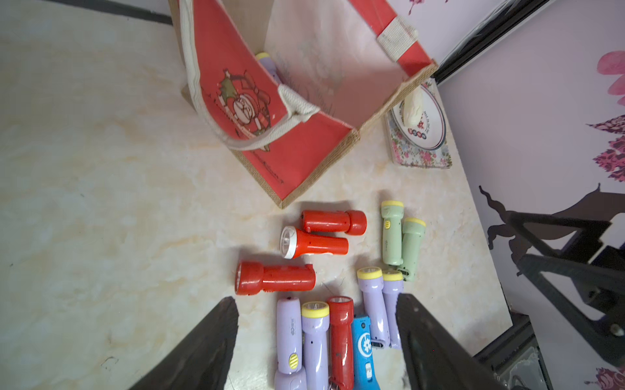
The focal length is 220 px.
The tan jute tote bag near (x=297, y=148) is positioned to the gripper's left.
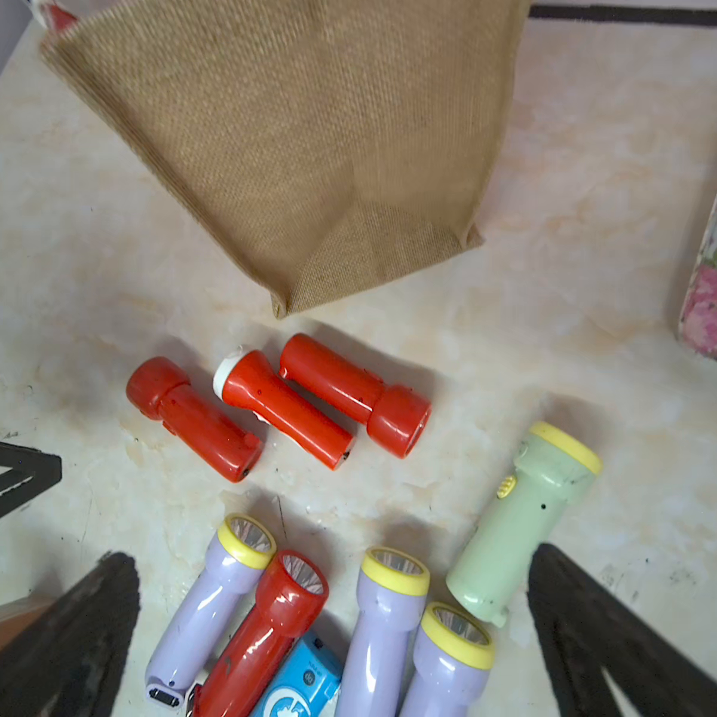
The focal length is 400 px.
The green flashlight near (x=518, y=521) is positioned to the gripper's right.
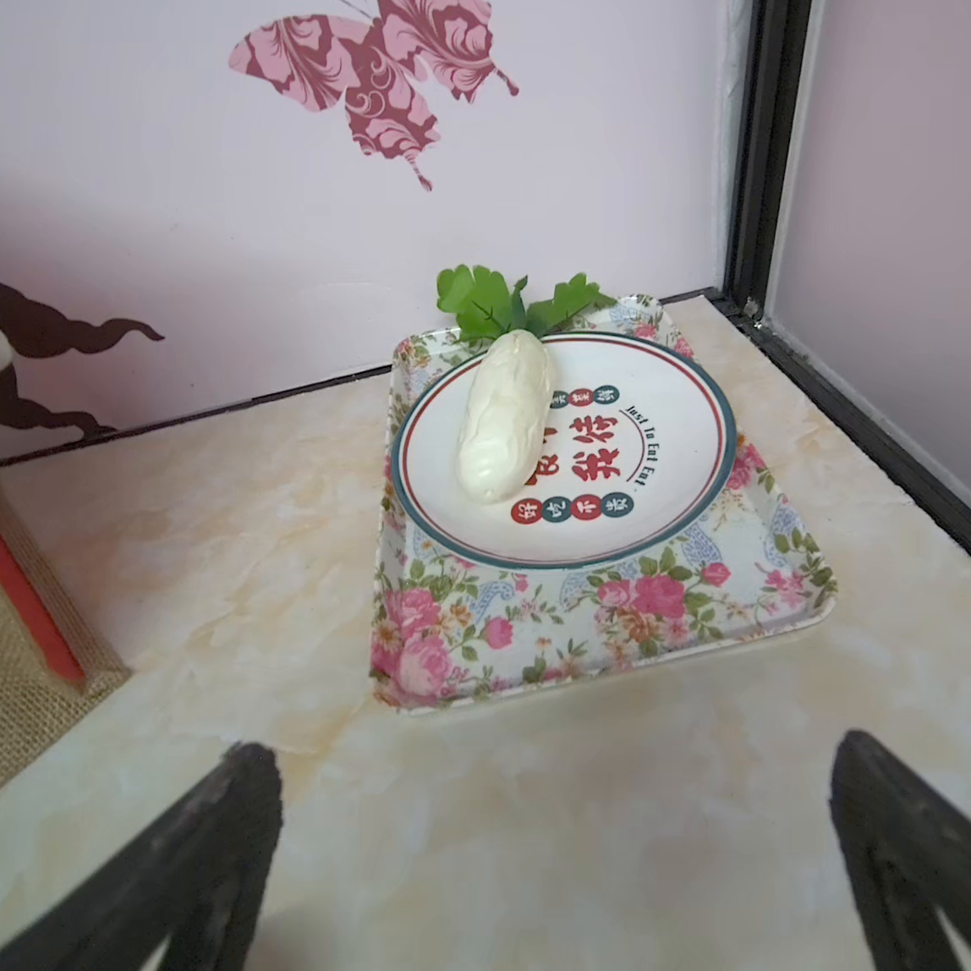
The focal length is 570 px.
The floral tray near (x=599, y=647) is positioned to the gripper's right.
